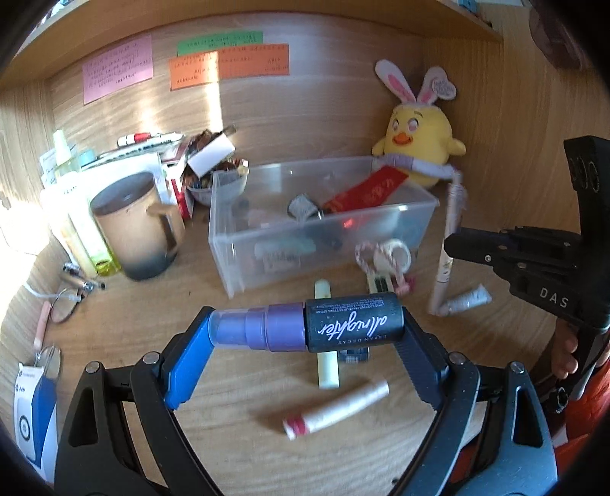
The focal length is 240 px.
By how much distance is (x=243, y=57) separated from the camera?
0.946 ft

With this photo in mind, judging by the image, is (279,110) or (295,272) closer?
(295,272)

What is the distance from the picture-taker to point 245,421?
0.138 m

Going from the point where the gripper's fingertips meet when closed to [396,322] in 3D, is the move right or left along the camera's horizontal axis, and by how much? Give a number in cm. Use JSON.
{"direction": "right", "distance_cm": 3.9}

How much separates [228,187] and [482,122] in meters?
0.472

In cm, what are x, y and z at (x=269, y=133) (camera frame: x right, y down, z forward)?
(-6.6, -21.0, 39.6)

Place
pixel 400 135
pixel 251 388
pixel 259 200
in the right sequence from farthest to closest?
1. pixel 400 135
2. pixel 259 200
3. pixel 251 388

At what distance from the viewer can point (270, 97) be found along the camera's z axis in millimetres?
354

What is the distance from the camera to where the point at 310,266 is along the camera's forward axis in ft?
0.820

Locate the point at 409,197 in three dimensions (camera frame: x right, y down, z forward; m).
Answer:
(0.139, -0.066, 0.285)

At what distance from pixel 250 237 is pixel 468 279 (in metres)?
0.265

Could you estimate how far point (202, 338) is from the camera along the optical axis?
0.089m

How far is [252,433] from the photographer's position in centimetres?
13.1

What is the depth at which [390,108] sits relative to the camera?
0.432m

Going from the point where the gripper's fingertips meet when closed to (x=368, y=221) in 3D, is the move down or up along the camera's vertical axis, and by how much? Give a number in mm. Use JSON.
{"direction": "up", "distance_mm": 60}

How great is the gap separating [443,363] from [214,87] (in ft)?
1.458

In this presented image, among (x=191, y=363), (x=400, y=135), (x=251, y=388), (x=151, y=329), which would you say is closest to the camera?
(x=191, y=363)

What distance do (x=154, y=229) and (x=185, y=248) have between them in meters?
0.076

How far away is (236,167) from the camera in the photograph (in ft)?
1.180

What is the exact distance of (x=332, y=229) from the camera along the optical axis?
22.2cm

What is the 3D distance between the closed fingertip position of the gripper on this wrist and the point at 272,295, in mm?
114

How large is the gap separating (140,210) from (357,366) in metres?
0.259

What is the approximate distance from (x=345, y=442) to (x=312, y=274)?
6.95 inches

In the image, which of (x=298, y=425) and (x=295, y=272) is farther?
(x=295, y=272)

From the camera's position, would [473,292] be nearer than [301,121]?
Yes

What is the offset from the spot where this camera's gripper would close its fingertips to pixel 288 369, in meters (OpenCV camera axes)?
(-0.013, 0.067, 0.045)

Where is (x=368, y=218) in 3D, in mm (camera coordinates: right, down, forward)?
(64, -29, 227)
